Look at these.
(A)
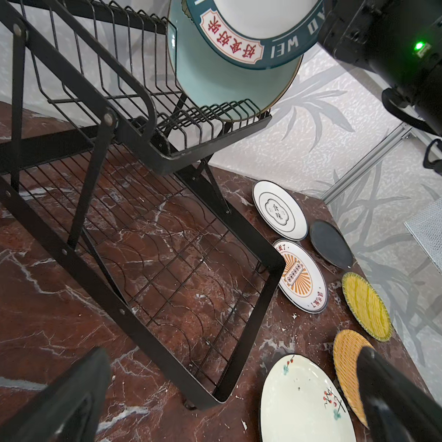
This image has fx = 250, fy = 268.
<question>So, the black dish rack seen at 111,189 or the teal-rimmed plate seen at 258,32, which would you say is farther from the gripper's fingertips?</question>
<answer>The black dish rack</answer>
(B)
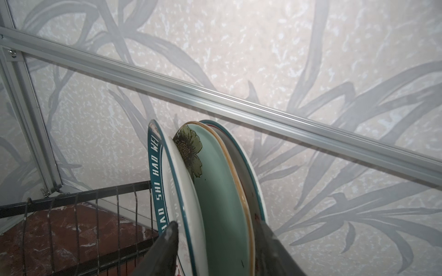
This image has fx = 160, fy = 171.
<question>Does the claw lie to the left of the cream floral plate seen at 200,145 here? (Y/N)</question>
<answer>N</answer>
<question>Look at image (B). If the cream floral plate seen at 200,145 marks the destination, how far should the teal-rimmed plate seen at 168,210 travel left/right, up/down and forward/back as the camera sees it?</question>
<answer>Right 5.6 centimeters, up 9.6 centimeters and back 6.7 centimeters</answer>
